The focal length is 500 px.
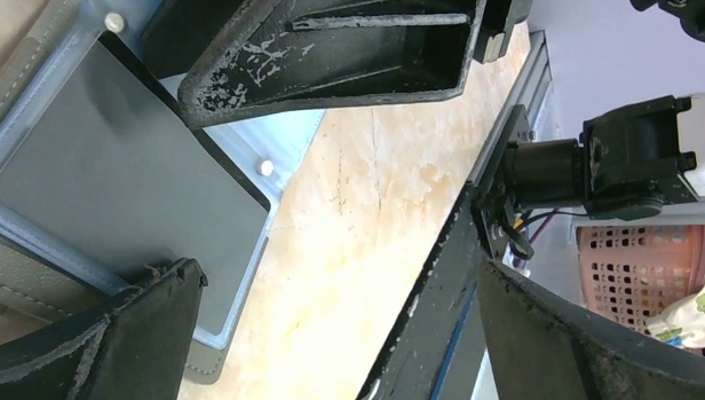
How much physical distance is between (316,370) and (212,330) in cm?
6.8

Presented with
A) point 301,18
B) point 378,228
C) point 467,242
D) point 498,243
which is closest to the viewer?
point 301,18

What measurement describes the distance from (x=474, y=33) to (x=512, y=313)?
74mm

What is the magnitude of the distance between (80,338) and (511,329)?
0.093 meters

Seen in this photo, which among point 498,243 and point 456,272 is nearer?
point 456,272

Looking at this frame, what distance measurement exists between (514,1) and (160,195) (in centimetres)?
11.7

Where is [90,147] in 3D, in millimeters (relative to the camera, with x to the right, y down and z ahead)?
(-72, -14, 133)

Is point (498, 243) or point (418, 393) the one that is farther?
point (498, 243)

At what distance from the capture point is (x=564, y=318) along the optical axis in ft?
0.320

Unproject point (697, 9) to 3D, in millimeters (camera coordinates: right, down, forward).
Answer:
(134, -74, 195)

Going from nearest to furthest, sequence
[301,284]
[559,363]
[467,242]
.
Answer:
[559,363], [301,284], [467,242]

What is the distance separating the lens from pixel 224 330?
0.570ft

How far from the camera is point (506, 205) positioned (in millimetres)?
431

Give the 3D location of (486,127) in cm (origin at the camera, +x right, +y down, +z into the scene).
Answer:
(12.2, -6.6, 45.7)

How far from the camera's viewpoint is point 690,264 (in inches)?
29.83

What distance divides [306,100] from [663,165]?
1.105ft

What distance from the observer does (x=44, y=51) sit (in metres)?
0.125

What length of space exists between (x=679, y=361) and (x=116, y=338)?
0.317 ft

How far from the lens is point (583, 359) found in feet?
0.281

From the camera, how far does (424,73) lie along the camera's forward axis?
14.8 cm

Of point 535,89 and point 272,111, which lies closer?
point 272,111

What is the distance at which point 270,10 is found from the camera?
0.380 ft

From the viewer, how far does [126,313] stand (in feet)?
0.322
